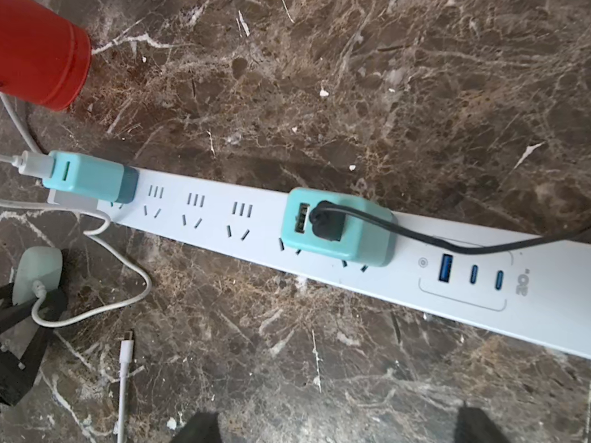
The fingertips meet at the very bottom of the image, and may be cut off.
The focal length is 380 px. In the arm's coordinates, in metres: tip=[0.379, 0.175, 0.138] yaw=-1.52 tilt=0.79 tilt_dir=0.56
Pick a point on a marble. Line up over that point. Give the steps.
Marble: at (528, 52)
Spot straight below the gripper: (442, 359)
Offset right in the image: about 0.055 m
Offset up in the image: about 0.154 m
Image right, in the arm's axes = (cos(yaw), sin(yaw)) = (cos(-1.52), sin(-1.52)) = (0.051, -0.999)
Image up, in the arm's axes = (-sin(yaw), cos(yaw)) = (0.999, 0.051)
Move = offset right * image right + offset up * image up = 0.055 * (0.051, -0.999) + 0.154 * (0.999, 0.051) = (0.157, -0.047) m
New position = tip + move = (0.379, 0.175) + (0.157, -0.047) = (0.536, 0.128) m
Distance to move = sqrt(0.157^2 + (-0.047)^2) = 0.164 m
Lined up to begin with (within 0.02 m)? 0.164 >= 0.02, so no
